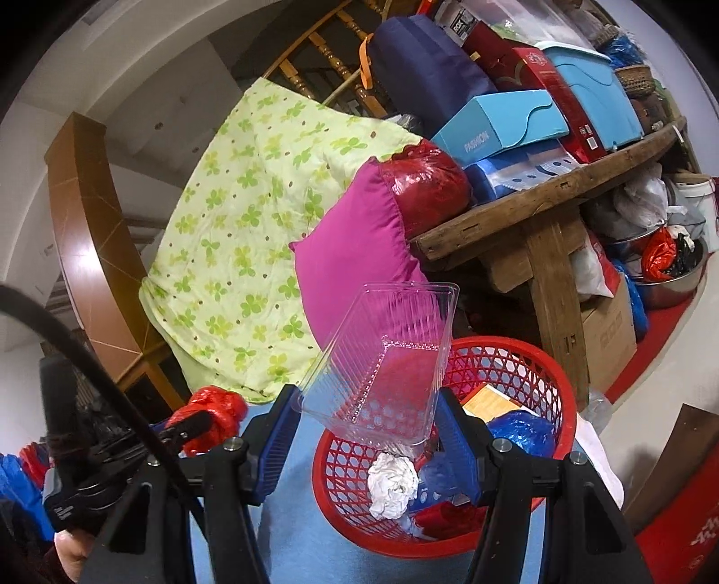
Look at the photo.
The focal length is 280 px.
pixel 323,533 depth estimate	11.1 in
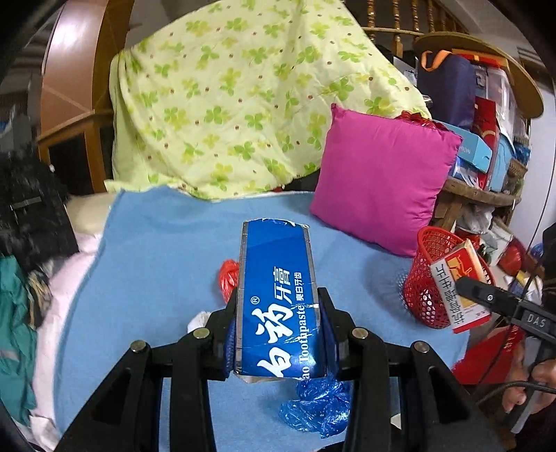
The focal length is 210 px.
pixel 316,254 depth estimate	20.4 in
